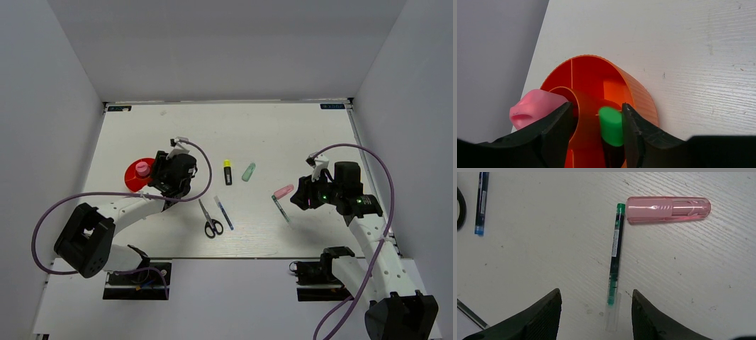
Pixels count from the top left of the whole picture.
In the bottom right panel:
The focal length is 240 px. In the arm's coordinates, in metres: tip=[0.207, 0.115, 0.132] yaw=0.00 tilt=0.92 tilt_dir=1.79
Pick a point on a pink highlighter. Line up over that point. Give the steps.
Pink highlighter: at (667, 209)
Going straight down, the gripper lands at: (630, 283)
Gap right in the image ≈ 0.040 m
Gap up in the image ≈ 0.078 m
Image right, in the arm's axes = (cos(yaw), sin(yaw)) = (cos(0.00), sin(0.00)) = (1.000, 0.000)
Image up, in the arm's axes = (-sin(yaw), cos(yaw)) = (0.000, 1.000)
Move = gap right · image right + gap up · image up = 0.040 · (1.000, 0.000) + 0.078 · (0.000, 1.000) = (0.040, 0.078) m
Goal = tip + move = (0.207, 0.115) + (0.040, 0.078) = (0.247, 0.193) m
Distance to move = √(0.040² + 0.078²) = 0.088 m
Lined up to begin with (within 0.02 m)? 0.088 ≥ 0.02, so no
